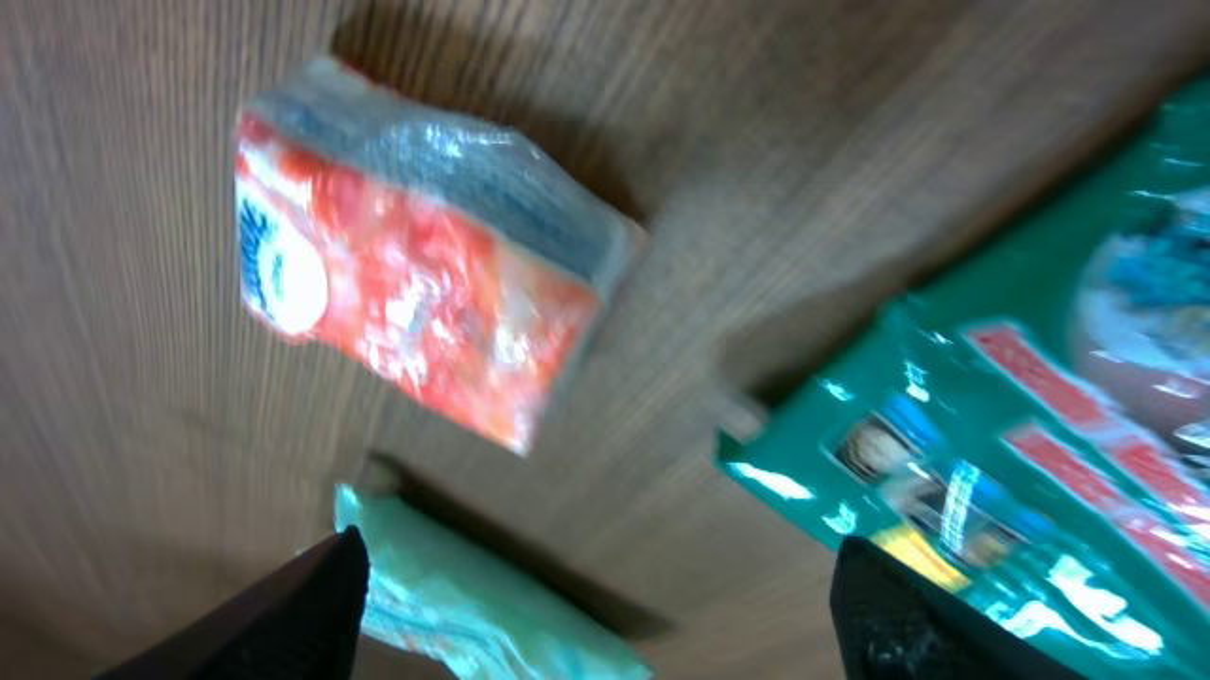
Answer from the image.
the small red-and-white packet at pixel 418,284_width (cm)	6.7
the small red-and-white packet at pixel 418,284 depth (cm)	11.3
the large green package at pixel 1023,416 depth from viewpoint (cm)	11.1
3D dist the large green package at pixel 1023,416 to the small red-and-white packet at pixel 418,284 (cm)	11.3
